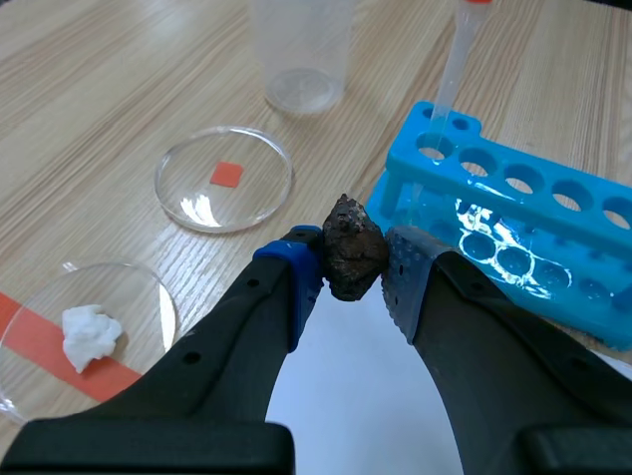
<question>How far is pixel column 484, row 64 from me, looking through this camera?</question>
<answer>351 mm.</answer>
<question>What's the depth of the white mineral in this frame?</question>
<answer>191 mm.</answer>
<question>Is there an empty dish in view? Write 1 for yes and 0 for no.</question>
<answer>1</answer>
